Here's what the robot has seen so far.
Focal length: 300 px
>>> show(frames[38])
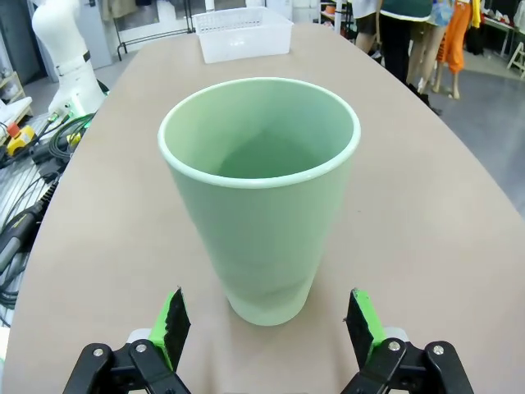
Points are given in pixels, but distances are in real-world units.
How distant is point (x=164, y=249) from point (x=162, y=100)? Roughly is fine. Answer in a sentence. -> It's about 32 cm.
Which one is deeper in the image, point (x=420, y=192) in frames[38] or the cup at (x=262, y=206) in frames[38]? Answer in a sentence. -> Point (x=420, y=192) in frames[38] is more distant.
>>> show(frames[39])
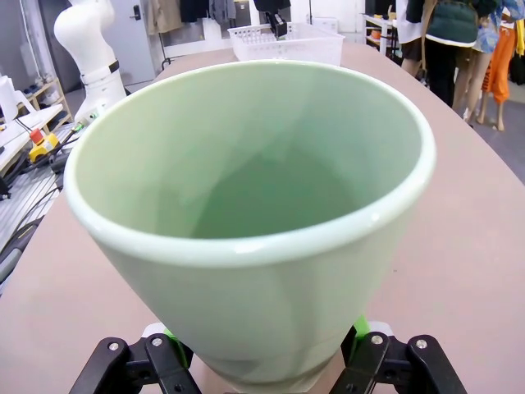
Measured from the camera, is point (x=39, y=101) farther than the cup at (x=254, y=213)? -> Yes
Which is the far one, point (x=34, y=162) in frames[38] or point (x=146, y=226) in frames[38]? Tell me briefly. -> Point (x=34, y=162) in frames[38], I'd say.
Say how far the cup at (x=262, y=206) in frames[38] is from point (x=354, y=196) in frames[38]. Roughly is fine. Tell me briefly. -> Around 22 cm.
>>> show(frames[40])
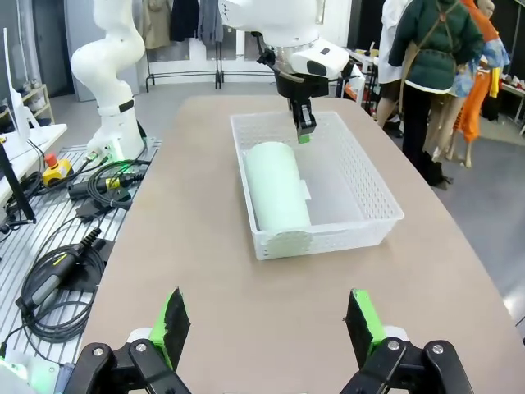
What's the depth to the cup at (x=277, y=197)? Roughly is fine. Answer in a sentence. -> I'd estimate 39 cm.
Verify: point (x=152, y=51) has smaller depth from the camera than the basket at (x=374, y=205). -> No
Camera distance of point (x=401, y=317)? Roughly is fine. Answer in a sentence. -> Point (x=401, y=317) sits about 33 cm away.
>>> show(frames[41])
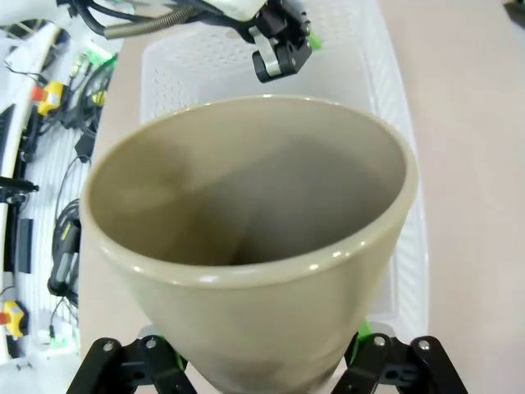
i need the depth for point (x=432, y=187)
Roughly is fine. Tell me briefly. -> 25 cm, roughly.
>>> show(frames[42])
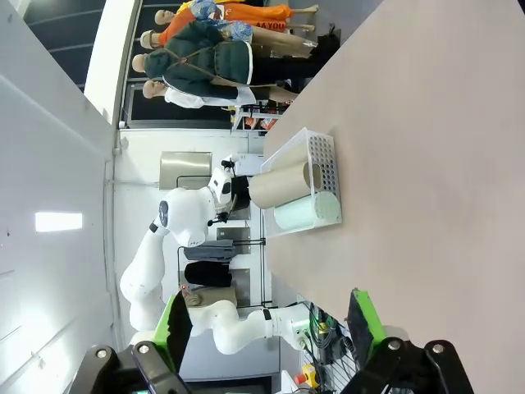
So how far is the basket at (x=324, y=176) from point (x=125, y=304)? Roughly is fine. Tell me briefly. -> ~420 cm
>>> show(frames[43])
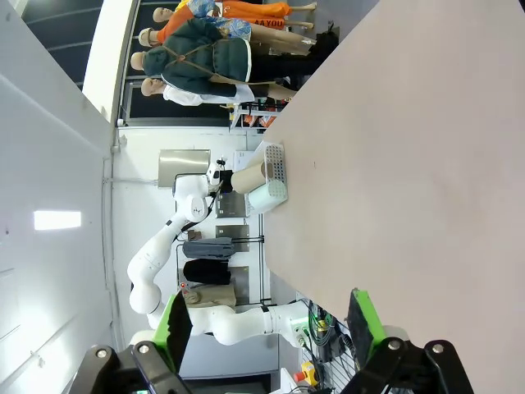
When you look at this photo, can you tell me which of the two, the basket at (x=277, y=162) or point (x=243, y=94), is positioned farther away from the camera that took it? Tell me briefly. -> Probably point (x=243, y=94).
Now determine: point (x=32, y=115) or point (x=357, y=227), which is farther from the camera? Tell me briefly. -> Farther: point (x=32, y=115)
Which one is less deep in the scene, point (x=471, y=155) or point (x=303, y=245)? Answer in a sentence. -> Point (x=471, y=155) is the nearer one.
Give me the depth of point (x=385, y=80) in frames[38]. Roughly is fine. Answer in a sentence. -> I'd estimate 50 cm.
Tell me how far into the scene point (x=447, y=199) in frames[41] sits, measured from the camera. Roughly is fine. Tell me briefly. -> About 24 cm.
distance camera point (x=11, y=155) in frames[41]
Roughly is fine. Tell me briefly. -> 64 cm or so.
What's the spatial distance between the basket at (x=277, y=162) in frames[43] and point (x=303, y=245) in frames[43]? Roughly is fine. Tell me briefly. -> Around 29 cm, point to point.
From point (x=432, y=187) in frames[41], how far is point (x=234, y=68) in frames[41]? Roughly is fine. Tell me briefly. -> About 25 cm.
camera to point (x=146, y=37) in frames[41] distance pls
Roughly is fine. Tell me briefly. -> About 39 cm from the camera.
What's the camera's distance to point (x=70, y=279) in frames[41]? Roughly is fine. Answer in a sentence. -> It's roughly 55 cm from the lens.
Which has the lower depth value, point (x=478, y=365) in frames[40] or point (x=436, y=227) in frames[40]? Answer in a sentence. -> Point (x=478, y=365) in frames[40] sits closer.
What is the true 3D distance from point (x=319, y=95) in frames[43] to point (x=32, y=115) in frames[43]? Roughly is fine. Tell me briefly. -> Straight line: 227 cm.
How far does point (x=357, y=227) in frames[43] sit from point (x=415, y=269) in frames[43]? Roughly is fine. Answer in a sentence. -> My estimate is 17 cm.
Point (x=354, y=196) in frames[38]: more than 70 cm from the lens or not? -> No
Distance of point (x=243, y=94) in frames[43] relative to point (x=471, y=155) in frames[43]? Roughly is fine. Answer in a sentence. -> The distance is about 233 cm.
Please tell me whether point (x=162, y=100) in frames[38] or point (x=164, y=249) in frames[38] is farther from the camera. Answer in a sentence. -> The more distant is point (x=162, y=100) in frames[38].
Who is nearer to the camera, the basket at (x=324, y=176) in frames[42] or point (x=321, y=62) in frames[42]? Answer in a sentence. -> The basket at (x=324, y=176) in frames[42] is the nearer one.
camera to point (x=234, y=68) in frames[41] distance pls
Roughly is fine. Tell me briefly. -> Roughly 32 cm.
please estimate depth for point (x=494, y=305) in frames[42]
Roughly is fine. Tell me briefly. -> Looks like 24 cm.
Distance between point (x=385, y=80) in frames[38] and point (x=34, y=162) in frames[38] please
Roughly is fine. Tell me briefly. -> Just about 86 cm.
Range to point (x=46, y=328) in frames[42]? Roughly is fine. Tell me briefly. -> Approximately 189 cm.
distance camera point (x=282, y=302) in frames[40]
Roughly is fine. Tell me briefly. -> Somewhere near 35 cm.
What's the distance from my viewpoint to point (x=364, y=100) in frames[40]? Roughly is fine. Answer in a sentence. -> It's roughly 275 cm from the lens.
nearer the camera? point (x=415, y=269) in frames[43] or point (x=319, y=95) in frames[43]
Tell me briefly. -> Closer: point (x=415, y=269) in frames[43]
